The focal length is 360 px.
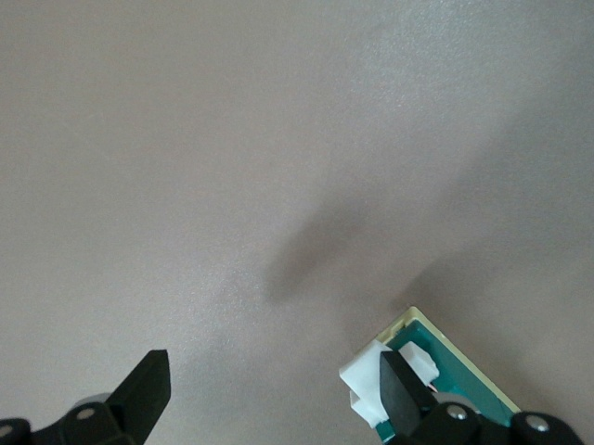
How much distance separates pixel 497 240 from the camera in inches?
6.79

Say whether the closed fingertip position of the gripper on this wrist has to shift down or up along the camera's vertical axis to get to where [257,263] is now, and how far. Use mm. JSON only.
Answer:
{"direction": "up", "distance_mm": 38}

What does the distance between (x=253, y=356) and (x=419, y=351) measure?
3.83 inches

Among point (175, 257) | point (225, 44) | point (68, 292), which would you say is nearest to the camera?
point (225, 44)

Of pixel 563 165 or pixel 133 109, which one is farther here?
pixel 133 109

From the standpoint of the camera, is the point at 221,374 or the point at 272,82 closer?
the point at 272,82

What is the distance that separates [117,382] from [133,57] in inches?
8.01

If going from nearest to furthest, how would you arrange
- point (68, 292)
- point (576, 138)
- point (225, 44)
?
point (576, 138) → point (225, 44) → point (68, 292)

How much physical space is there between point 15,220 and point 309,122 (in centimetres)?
20.6

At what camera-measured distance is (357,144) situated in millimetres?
181

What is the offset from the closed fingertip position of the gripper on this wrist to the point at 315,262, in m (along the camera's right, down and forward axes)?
(0.019, -0.039, 0.030)

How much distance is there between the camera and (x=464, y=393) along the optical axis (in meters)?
0.141

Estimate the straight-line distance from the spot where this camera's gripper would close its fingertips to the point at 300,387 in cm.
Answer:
5.6

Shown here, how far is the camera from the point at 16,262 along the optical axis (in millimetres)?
240

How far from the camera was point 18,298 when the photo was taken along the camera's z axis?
243 mm

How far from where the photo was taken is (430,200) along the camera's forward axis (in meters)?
0.177

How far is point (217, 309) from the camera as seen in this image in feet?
0.691

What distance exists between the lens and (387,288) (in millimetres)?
187

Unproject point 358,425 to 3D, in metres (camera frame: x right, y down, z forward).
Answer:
(0.033, 0.113, 0.201)

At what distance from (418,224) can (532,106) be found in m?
0.073

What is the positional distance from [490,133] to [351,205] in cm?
7.3

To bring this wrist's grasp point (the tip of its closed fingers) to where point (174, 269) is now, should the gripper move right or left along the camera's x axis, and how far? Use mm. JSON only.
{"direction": "left", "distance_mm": 64}

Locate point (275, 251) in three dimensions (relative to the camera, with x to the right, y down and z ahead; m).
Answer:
(-0.013, 0.015, 0.198)

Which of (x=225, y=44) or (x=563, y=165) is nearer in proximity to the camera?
(x=563, y=165)

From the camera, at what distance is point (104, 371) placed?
0.235m

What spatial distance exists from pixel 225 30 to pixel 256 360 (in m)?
0.184

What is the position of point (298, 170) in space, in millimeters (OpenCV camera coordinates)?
(0, -28, 189)
